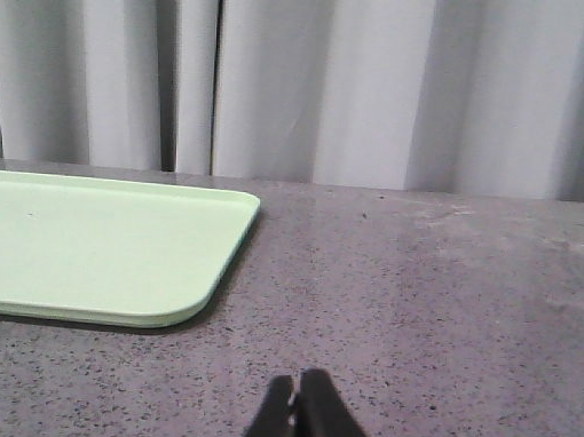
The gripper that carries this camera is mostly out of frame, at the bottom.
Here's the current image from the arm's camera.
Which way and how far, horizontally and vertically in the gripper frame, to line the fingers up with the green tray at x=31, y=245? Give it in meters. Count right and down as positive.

[-0.207, 0.071]

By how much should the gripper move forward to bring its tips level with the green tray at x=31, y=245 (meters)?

0.313

